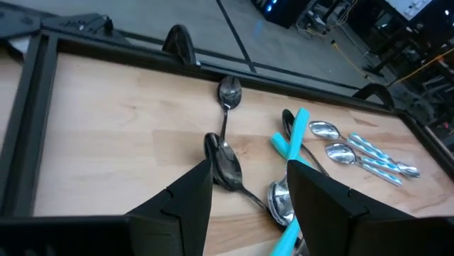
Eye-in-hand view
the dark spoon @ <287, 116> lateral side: right
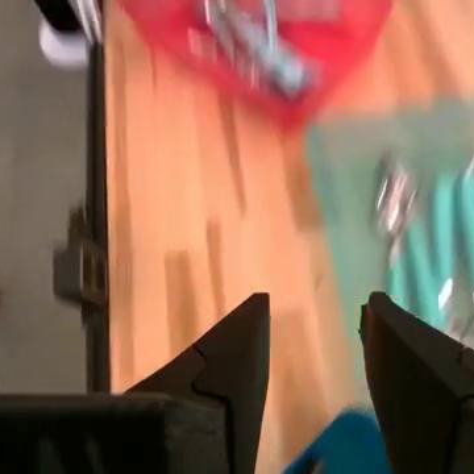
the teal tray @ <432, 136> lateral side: right
